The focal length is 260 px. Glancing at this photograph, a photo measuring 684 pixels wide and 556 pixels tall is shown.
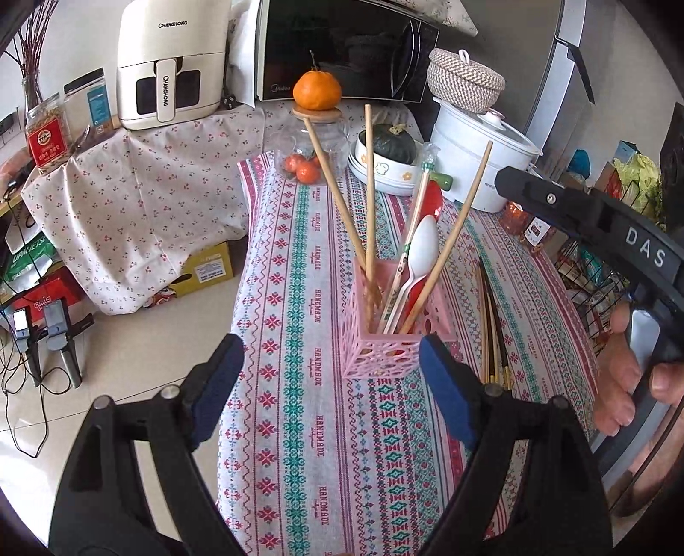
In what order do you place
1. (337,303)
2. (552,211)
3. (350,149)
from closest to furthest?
1. (552,211)
2. (337,303)
3. (350,149)

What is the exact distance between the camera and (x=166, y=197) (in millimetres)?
468

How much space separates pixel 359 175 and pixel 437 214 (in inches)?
10.92

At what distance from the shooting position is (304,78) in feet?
1.088

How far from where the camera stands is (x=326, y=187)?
443 millimetres

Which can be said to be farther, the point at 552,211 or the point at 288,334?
the point at 288,334

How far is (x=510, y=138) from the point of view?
36.8 cm

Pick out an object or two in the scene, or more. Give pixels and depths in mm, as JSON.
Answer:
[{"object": "white spoon", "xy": [421, 252], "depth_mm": 195}, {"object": "patterned tablecloth", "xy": [308, 428], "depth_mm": 206}, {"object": "pink lattice utensil basket", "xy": [396, 338], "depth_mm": 171}, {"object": "red spoon", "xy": [434, 201], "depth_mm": 195}]

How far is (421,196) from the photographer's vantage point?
0.188 meters

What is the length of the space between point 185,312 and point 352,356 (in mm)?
542

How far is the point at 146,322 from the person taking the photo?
542mm

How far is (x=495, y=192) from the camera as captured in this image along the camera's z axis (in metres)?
0.422

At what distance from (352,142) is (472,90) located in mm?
267

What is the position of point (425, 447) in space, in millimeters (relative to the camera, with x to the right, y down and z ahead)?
(92, 173, 201)

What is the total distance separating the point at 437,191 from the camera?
0.194 metres

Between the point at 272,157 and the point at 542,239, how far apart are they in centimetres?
57.5

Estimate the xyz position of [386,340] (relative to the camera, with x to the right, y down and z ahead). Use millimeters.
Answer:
(38, 48, 170)

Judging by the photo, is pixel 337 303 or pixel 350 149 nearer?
pixel 337 303
